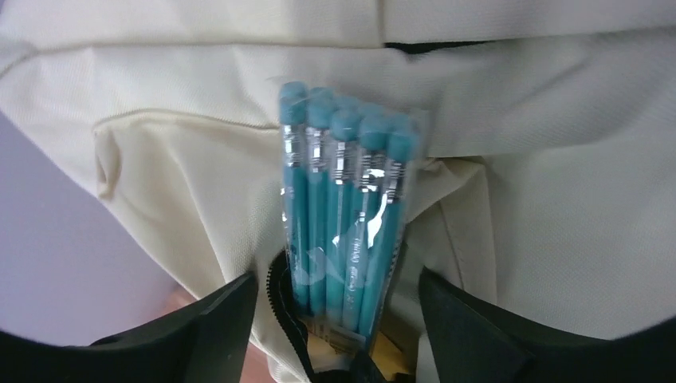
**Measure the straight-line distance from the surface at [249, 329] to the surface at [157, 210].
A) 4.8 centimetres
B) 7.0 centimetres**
B

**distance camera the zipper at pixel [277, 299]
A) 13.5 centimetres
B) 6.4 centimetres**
A

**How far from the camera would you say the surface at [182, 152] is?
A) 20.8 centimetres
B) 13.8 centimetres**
B

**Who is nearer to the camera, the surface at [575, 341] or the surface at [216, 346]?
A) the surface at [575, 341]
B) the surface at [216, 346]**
A

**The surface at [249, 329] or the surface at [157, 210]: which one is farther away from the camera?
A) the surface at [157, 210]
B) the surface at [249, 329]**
A

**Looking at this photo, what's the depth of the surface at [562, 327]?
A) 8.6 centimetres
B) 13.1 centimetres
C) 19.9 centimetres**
B

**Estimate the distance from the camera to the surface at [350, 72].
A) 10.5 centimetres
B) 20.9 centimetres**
A

